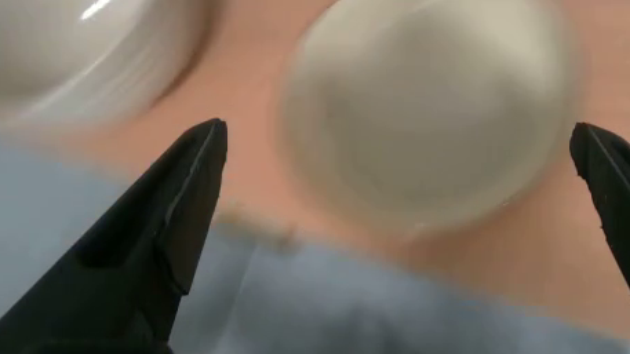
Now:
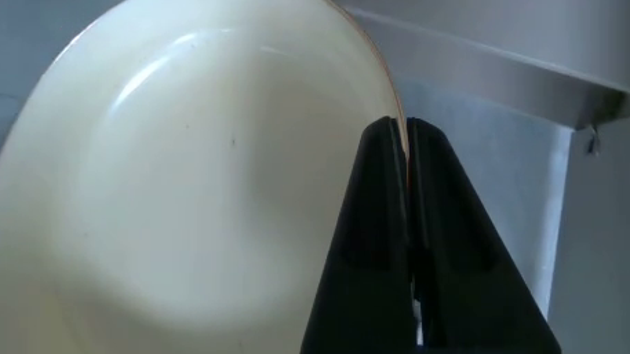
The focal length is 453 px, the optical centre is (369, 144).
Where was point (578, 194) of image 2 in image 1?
out of view
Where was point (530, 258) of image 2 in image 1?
out of view
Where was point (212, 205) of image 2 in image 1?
out of view
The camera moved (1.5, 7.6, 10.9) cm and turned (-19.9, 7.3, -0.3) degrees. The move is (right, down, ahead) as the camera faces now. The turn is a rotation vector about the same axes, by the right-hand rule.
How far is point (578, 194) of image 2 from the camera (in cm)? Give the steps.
Match in image 1: out of view, so can't triangulate
Estimated depth ≈ 58.1 cm
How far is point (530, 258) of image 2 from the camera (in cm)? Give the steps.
Match in image 1: out of view, so can't triangulate
Estimated depth ≈ 77.7 cm
